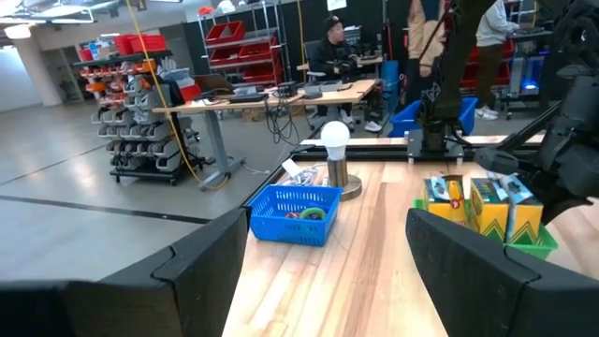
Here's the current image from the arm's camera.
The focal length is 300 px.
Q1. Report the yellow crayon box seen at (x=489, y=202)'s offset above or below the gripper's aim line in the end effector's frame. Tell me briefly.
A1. Shift 10.4 centimeters down.

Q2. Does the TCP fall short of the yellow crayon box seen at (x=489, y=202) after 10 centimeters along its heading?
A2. yes

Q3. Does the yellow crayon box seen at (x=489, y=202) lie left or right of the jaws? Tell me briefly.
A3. That's right.

